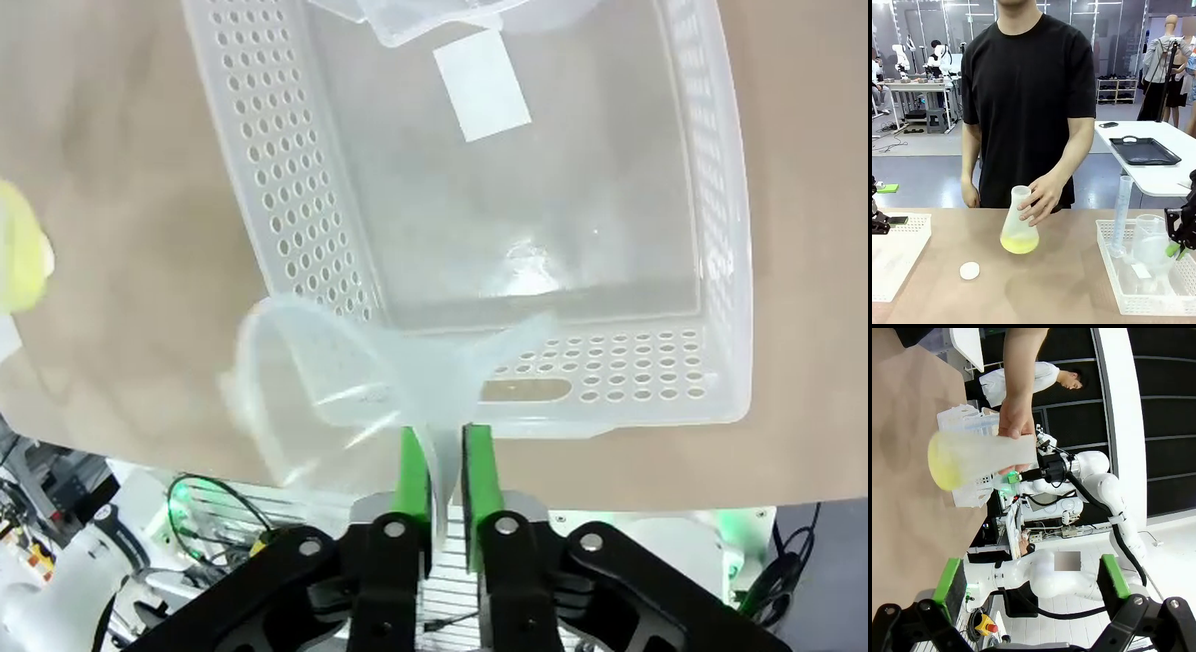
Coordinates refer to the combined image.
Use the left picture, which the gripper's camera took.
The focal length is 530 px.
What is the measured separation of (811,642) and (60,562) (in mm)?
1940

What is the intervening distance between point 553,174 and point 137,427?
0.496 metres

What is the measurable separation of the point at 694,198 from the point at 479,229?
0.380ft

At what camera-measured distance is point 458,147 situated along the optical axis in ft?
0.888

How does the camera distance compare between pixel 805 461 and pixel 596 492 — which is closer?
pixel 805 461

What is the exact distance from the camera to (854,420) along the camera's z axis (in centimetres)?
24.8

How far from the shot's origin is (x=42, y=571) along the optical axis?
1.470 m

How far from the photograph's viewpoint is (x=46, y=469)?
5.080 ft

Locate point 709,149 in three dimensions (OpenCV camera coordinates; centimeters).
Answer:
(11.7, -7.5, 19.8)

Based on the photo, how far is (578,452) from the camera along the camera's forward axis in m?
0.326

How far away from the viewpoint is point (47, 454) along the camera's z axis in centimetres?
161.0

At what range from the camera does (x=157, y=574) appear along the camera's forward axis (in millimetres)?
981

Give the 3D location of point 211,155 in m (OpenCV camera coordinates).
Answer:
(-0.150, -0.115, 0.326)

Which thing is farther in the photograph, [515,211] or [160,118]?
[160,118]

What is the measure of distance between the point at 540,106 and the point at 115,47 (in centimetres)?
31.6

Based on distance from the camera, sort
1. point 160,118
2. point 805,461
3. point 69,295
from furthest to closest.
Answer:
point 69,295
point 160,118
point 805,461

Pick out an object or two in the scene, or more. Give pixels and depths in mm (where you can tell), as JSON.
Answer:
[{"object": "white perforated plastic basket", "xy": [734, 392], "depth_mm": 199}, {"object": "clear plastic funnel", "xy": [335, 375]}]

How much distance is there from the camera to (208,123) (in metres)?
0.315
